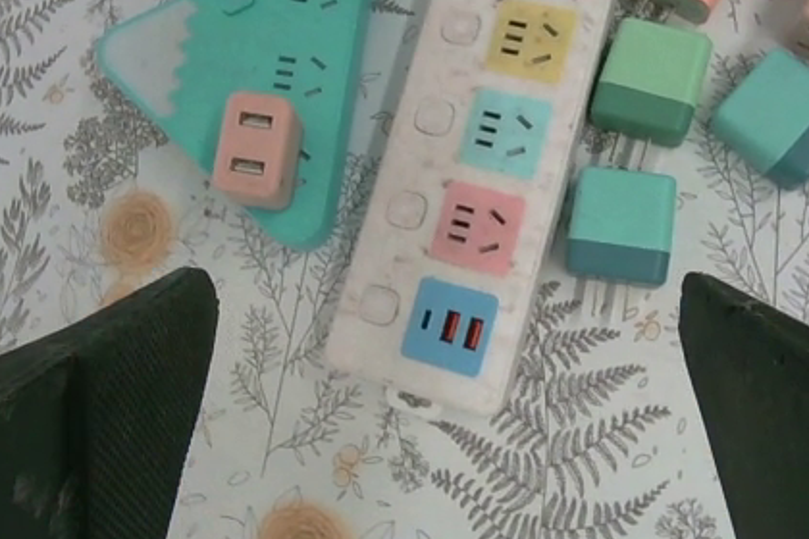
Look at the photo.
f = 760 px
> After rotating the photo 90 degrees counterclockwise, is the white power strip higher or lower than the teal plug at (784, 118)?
Lower.
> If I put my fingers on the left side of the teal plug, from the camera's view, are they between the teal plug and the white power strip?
Yes.
